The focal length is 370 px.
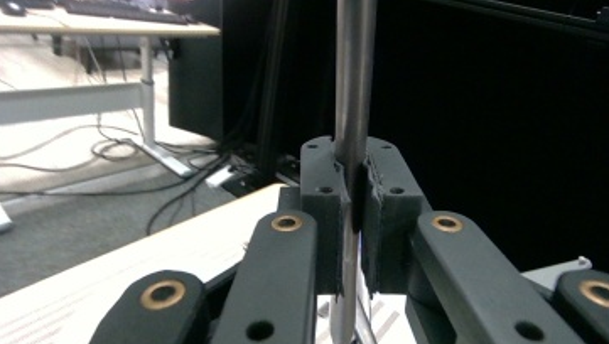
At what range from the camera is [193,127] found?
2189 mm

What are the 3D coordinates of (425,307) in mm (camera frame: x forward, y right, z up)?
(76, 26, -29)

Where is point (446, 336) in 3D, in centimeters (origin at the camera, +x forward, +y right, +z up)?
(6.9, 2.7, -3.2)

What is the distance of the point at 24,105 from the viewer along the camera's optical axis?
5.198ft

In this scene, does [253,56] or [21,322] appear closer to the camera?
[21,322]

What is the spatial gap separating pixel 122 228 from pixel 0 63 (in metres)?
2.133

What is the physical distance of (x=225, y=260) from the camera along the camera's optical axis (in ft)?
1.619

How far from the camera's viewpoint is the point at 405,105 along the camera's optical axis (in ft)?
3.124

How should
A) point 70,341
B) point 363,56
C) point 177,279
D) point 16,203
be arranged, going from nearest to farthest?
1. point 177,279
2. point 363,56
3. point 70,341
4. point 16,203

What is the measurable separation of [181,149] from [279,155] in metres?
0.723

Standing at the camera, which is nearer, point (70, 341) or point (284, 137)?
point (70, 341)

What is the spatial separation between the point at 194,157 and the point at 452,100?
5.377 feet

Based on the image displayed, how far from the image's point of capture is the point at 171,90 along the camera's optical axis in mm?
2174

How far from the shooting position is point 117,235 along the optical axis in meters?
1.467

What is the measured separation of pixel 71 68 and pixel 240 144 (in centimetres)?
176.3

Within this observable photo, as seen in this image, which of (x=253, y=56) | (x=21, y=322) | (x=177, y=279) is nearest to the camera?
(x=177, y=279)

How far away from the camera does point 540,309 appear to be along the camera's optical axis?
5.2 cm

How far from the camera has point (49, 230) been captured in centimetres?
143.3

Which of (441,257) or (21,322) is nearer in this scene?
(441,257)

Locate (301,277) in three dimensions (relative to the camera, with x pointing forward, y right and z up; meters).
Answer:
(0.061, 0.000, -0.017)

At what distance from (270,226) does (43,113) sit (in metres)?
1.964

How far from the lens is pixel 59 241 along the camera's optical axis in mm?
1389

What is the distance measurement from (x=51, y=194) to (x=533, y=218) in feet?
5.945
